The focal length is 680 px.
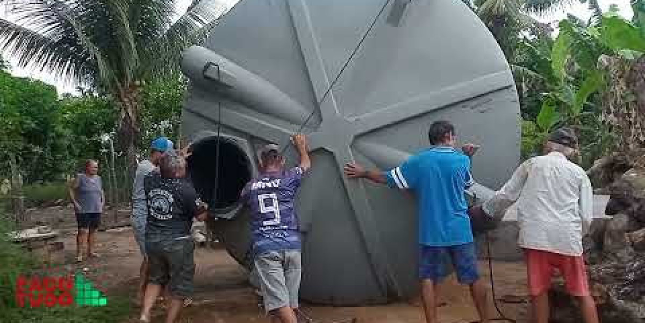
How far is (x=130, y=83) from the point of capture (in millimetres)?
14086

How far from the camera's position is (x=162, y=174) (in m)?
4.62

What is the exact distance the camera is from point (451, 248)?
14.1 feet

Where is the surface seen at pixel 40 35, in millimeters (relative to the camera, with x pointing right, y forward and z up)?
(-5540, 13266, 2477)

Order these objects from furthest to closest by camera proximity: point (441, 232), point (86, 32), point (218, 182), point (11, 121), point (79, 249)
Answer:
1. point (11, 121)
2. point (86, 32)
3. point (79, 249)
4. point (218, 182)
5. point (441, 232)

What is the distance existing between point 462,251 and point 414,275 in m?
0.56

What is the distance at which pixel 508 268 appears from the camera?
6.96 metres

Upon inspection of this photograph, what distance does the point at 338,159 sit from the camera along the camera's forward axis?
448 centimetres

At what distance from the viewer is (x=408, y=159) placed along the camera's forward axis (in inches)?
175

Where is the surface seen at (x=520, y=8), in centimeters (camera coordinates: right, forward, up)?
(488, 1669, 378)

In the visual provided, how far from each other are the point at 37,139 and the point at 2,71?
110 inches

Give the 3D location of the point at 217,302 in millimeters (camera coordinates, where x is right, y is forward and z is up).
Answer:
(-872, 5605, -1167)

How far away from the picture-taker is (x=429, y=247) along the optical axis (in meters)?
4.30

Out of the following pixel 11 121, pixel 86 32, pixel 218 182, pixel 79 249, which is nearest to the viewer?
pixel 218 182

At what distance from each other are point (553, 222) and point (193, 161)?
2.51 meters

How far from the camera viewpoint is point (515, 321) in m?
4.73

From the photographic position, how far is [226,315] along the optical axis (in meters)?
5.16

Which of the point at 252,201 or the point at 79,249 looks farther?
the point at 79,249

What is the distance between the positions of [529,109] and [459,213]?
9.70 m

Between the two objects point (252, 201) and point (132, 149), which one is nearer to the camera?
point (252, 201)

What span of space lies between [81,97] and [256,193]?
20.4 m

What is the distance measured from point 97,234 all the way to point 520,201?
9.66m
